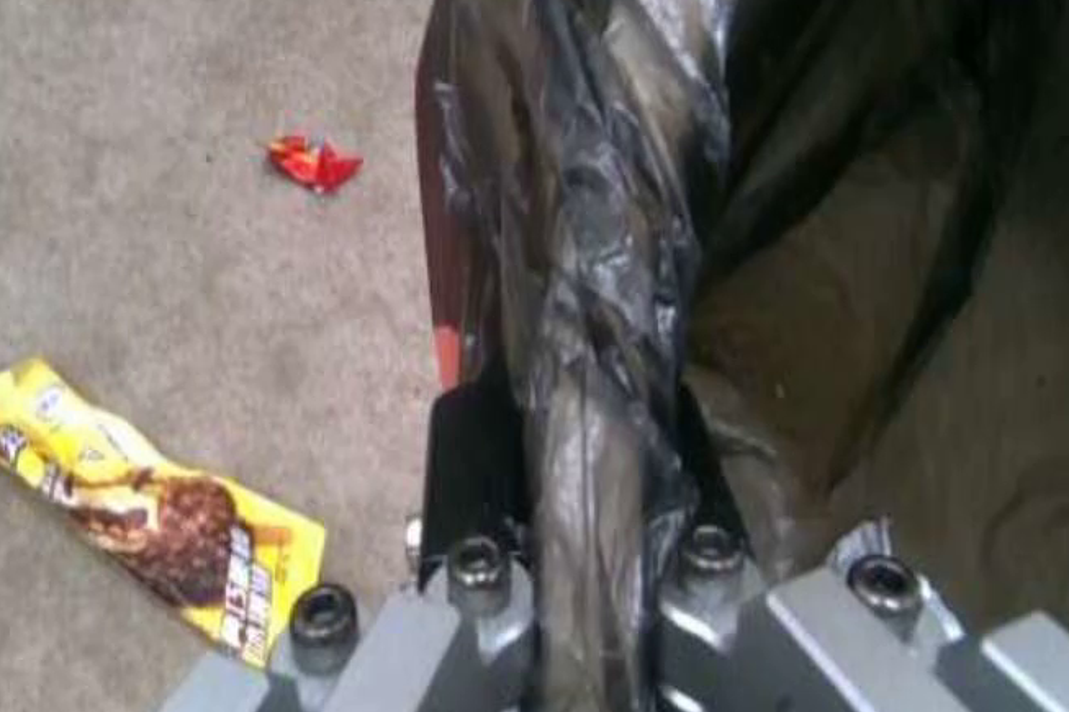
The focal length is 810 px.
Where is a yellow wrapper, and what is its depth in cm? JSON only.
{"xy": [146, 511], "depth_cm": 43.9}
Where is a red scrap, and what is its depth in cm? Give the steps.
Position in the image: (315, 162)
Edges: (269, 143), (349, 180)
Apparent size = sqrt((349 - 269)**2 + (180 - 143)**2) = 88 px
Real size ~ 6.5 cm
Depth = focal length * real size / apparent size = 810 * 6.5 / 88 = 59.8 cm
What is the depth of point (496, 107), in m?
0.139
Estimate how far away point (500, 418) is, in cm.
12.7
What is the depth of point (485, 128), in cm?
14.2
